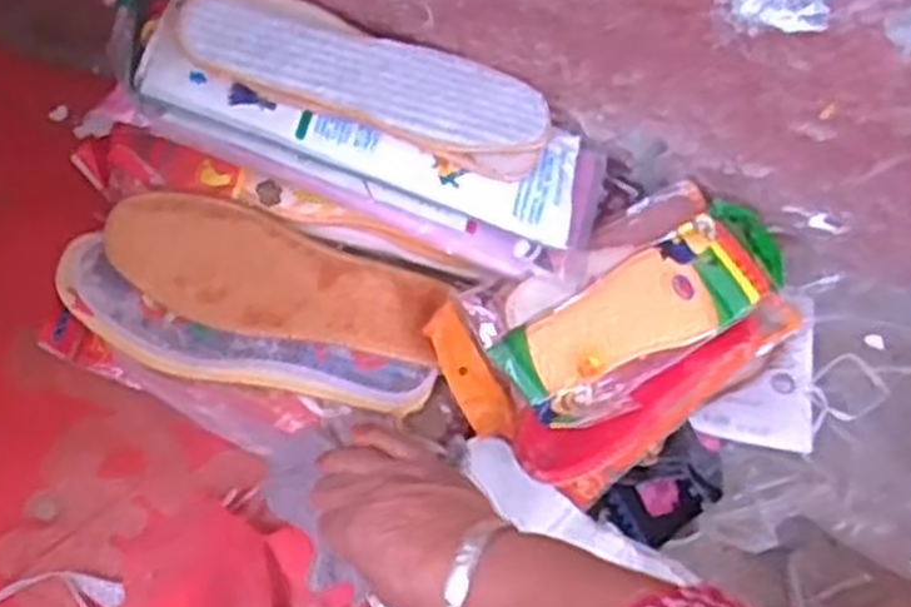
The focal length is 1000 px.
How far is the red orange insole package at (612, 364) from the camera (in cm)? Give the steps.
Opposite edges: (476, 434), (750, 207)
True size: about 23.6 cm
Size in pixels = sqrt((750 - 476)^2 + (434 - 207)^2) = 356 px
Depth = focal length * true size / size in pixels = 1000 * 23.6 / 356 = 66.3 cm
